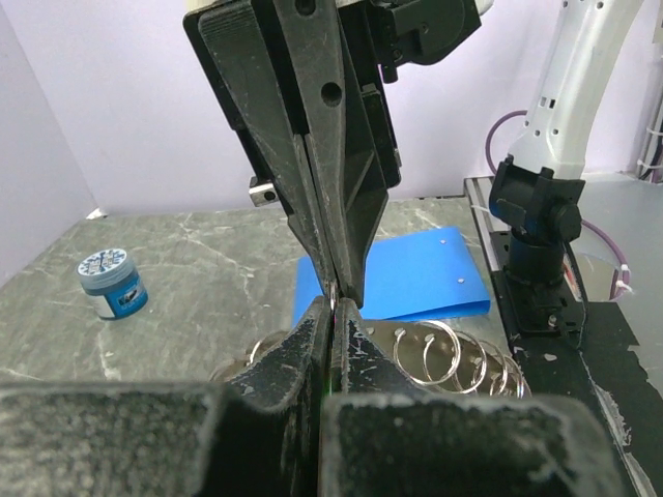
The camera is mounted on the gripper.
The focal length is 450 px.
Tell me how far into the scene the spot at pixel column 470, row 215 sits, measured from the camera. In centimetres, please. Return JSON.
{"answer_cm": 68.5}

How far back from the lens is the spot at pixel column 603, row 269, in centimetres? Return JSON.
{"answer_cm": 52.7}

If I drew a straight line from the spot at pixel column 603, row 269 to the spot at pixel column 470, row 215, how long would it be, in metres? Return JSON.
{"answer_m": 0.210}

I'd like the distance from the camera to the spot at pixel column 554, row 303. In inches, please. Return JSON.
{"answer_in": 18.7}

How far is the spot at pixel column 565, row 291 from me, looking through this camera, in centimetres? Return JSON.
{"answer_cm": 49.3}

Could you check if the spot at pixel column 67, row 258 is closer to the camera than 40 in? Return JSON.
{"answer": true}

